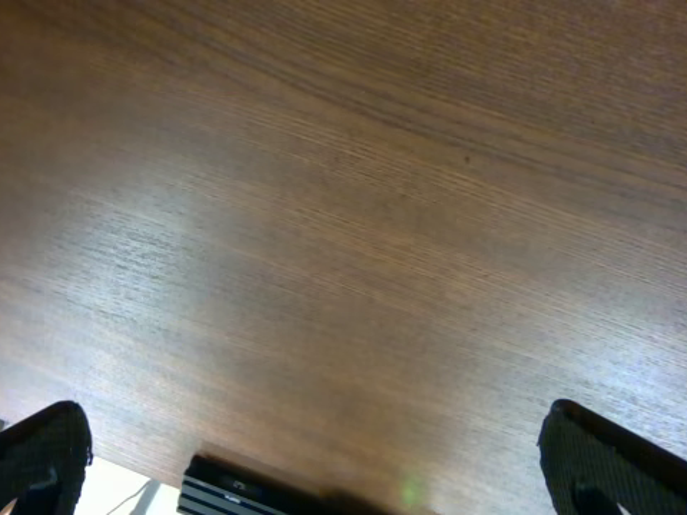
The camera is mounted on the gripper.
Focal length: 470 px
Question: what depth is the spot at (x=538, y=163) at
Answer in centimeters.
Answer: 24.4cm

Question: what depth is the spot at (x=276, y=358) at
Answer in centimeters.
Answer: 33.5cm

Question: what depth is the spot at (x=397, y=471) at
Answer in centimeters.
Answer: 36.5cm

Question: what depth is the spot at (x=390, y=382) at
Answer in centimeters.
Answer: 32.6cm

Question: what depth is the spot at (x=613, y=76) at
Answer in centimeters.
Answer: 22.0cm

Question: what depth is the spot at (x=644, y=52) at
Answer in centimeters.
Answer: 21.4cm

